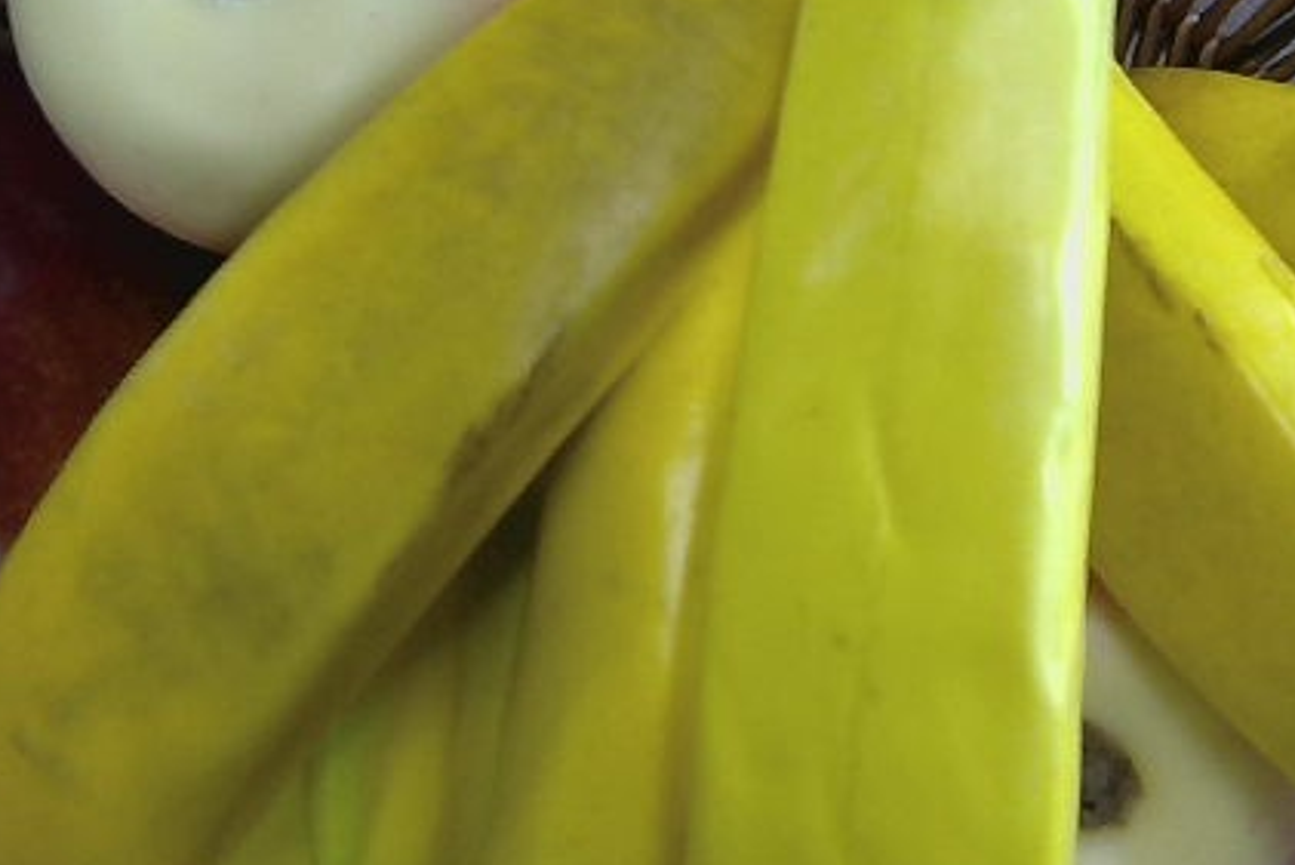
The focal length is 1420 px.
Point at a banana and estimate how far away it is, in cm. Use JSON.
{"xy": [269, 503], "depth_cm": 14.9}
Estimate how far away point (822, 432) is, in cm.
12.8
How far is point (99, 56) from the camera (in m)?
0.180
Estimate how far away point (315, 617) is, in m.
0.150
